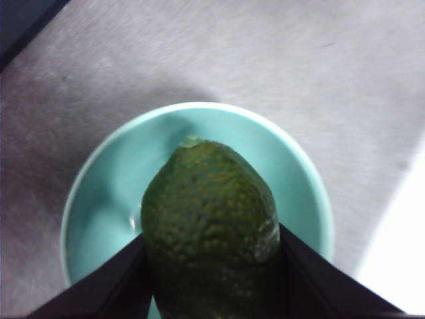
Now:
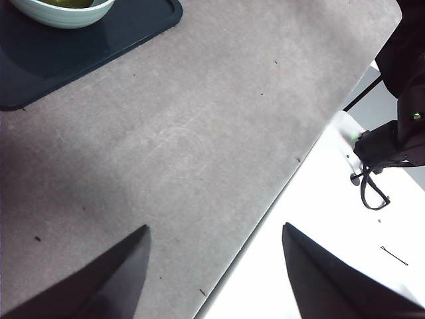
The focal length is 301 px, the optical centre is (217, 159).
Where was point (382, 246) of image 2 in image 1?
out of view
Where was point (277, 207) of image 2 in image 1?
[358, 264]
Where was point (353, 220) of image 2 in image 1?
out of view
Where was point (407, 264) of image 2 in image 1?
out of view
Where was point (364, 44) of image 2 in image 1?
out of view
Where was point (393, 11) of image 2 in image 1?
out of view
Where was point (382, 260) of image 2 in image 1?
out of view
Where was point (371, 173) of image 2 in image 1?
out of view
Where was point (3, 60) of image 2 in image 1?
out of view
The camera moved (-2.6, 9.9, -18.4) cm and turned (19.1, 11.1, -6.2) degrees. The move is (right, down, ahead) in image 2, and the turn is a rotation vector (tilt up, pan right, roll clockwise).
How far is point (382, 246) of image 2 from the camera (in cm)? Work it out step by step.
Match in image 1: out of view, so can't triangulate
Depth by eye ≈ 44.4 cm
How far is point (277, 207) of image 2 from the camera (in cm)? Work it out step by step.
Match in image 1: (358, 264)
Lens distortion: small
Corrected for the turn = (358, 264) rotated by (-19.1, -11.1, 6.2) degrees = (293, 398)
Disparity in y = 398 - 207 = 191 px
Pixels from centre = 398 - 159 = 239 px
Depth = (focal length × move down - pixels from centre × move ahead) / disparity = (301 × 9.9 - 239 × (-18.4)) / 191 = (2979.9 - (-4397.6)) / 191 = 7377.5 / 191 = 38.6 cm
